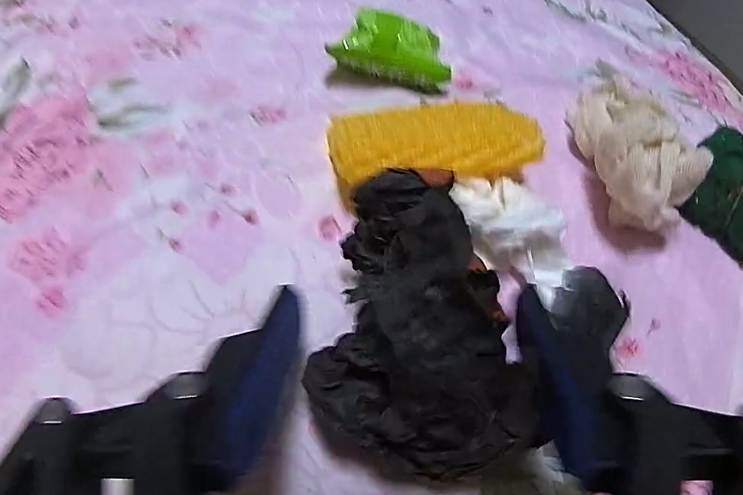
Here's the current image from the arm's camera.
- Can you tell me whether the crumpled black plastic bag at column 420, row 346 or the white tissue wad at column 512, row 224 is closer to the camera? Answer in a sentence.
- Between the crumpled black plastic bag at column 420, row 346 and the white tissue wad at column 512, row 224, the one that comes first in depth is the crumpled black plastic bag.
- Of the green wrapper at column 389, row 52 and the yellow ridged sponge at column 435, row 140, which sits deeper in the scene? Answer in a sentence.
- For the green wrapper at column 389, row 52 versus the yellow ridged sponge at column 435, row 140, the deeper object is the green wrapper.
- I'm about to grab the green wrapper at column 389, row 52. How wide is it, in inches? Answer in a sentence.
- In reality, the green wrapper at column 389, row 52 is 2.0 inches wide.
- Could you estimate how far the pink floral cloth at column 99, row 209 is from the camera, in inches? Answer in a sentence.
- The pink floral cloth at column 99, row 209 sits 6.1 inches from the camera.
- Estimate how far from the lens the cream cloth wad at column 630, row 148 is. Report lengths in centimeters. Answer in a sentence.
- In this image, the depth of the cream cloth wad at column 630, row 148 is roughly 16.5 centimeters.
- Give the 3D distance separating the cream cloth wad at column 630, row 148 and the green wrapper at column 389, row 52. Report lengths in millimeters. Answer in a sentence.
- Between the cream cloth wad at column 630, row 148 and the green wrapper at column 389, row 52, the distance is 118 millimeters.
